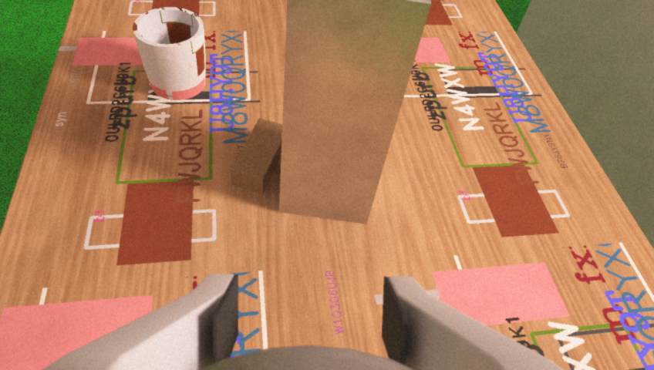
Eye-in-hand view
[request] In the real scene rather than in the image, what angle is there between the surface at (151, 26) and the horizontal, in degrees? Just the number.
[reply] 88
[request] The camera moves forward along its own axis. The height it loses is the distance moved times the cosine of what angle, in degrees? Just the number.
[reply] 39
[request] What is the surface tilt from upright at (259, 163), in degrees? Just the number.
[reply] 90
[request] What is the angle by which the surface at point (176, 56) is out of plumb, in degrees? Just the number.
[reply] 2
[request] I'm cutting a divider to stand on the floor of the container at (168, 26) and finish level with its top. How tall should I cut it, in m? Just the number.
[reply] 0.063
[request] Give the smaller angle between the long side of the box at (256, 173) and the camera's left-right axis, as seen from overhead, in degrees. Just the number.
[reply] 74
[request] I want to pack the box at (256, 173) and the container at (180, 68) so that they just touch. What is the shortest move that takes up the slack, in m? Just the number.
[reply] 0.081
